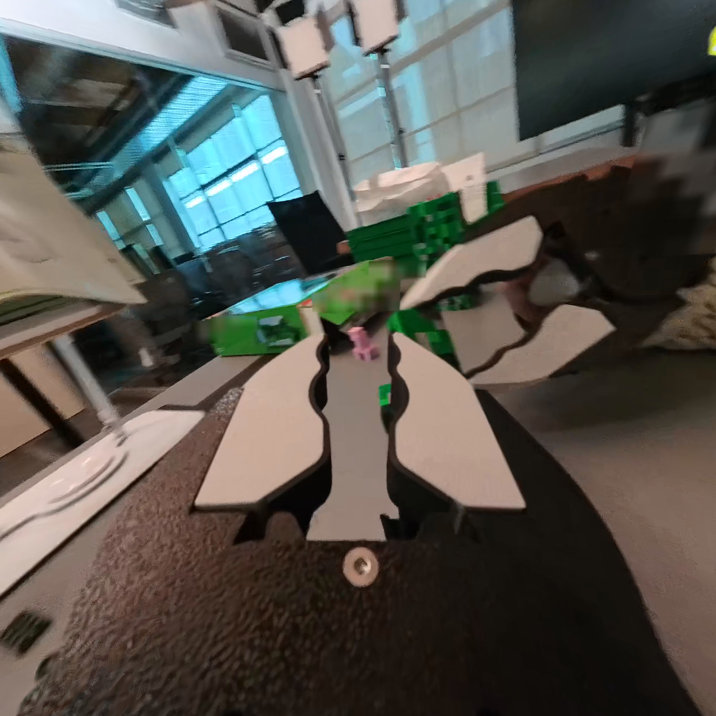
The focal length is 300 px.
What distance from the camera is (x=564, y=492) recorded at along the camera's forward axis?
0.214 ft

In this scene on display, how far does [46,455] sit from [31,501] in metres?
2.860

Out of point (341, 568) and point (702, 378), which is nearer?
point (341, 568)

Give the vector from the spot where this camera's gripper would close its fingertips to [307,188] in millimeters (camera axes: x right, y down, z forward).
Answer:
(-710, -2366, 4075)

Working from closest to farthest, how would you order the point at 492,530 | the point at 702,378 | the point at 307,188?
the point at 492,530
the point at 702,378
the point at 307,188

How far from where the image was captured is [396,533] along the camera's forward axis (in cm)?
16.5

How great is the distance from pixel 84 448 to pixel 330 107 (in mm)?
4855

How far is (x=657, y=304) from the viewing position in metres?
0.153

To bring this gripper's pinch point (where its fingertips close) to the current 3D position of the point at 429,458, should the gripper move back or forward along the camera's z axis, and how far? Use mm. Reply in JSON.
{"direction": "back", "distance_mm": 71}

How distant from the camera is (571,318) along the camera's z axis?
162mm

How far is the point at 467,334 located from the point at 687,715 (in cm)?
32.6

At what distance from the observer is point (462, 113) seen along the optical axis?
337.7 cm

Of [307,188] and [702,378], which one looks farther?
[307,188]

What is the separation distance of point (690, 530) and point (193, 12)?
436.9cm

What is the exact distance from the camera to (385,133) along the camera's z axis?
3794 millimetres

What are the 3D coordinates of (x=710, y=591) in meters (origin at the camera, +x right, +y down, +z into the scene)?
(0.128, 0.085, 0.109)

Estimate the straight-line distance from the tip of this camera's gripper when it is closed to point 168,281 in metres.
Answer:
3.498

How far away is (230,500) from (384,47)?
231.5 centimetres

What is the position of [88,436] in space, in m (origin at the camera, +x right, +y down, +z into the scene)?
(-2.094, 0.611, 2.338)

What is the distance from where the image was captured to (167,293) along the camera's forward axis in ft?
9.602

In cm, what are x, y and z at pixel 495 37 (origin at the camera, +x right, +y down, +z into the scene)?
(135.7, -317.0, 297.4)

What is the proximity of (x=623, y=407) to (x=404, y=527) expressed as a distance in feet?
0.518

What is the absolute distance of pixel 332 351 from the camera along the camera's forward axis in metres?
0.432

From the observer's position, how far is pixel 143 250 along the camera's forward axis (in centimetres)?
498.5

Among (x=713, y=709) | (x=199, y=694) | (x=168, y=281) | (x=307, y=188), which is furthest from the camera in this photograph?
(x=307, y=188)

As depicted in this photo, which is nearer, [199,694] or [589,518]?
[199,694]

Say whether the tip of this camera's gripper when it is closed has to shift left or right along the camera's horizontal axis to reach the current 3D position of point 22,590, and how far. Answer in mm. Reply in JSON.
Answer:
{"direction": "left", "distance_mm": 242}
